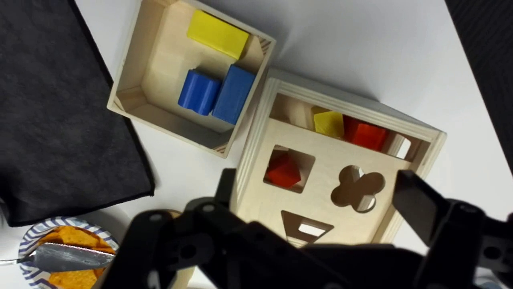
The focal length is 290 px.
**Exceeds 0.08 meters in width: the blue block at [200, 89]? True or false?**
false

